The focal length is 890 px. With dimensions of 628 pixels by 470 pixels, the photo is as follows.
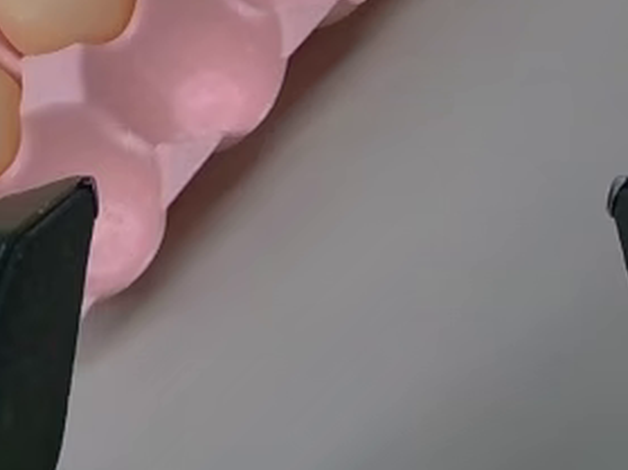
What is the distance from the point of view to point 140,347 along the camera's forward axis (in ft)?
0.705

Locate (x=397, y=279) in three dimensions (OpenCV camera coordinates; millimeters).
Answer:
(19, 10, 212)

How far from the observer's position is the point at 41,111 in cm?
20.8

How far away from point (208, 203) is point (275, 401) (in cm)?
5.5

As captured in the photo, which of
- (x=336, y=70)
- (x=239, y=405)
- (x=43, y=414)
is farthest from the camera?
(x=336, y=70)

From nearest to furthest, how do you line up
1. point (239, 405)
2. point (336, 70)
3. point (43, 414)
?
1. point (43, 414)
2. point (239, 405)
3. point (336, 70)

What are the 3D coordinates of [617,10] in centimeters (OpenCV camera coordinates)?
(8.1, -6.0, 23.6)

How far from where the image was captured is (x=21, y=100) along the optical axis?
21.7 cm

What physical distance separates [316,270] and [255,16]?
0.066m

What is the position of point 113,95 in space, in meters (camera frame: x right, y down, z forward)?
(-0.050, -0.035, 0.215)

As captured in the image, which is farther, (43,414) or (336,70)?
(336,70)

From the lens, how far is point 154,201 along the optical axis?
20.3 cm

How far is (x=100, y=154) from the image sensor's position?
0.215 metres

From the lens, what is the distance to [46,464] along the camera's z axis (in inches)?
3.24

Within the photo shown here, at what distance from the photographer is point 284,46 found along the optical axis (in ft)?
0.672

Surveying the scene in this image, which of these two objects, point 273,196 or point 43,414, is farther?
point 273,196

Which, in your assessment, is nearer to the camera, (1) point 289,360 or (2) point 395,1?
(1) point 289,360

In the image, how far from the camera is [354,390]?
0.664ft

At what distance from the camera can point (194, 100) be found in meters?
0.229

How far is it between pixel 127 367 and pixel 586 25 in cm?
14.8

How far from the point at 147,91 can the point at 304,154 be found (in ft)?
0.144

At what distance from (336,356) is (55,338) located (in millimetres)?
126
